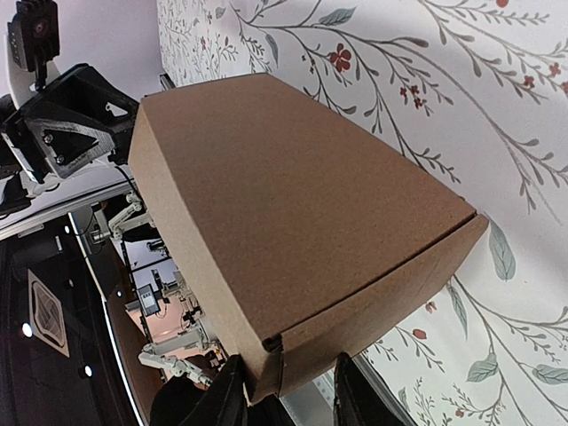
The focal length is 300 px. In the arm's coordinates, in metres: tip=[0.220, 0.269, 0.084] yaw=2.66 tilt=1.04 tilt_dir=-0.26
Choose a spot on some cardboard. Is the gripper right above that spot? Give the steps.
Cardboard: pixel (308, 237)
Going straight down, the gripper lands at: (289, 367)
Offset right in the image ≈ -0.016 m (measured in the arm's xy plane; from this camera angle, the point appears right of the landing spot)
Offset up in the image ≈ 0.039 m
Image right, in the arm's axes = (cos(yaw), sin(yaw)) = (cos(2.66), sin(2.66)) = (-0.886, 0.463)
Image up, in the arm's axes = (-sin(yaw), cos(yaw)) = (-0.463, -0.886)
Move = offset right · image right + offset up · image up = -0.016 · (-0.886, 0.463) + 0.039 · (-0.463, -0.886) = (-0.004, -0.042) m
Target = tip + move = (0.220, 0.269) + (-0.004, -0.042) = (0.216, 0.227) m
Length of the move = √((-0.004)² + (-0.042)²) = 0.042 m
Lined up (within 0.02 m)? 0.042 ≥ 0.02, so no
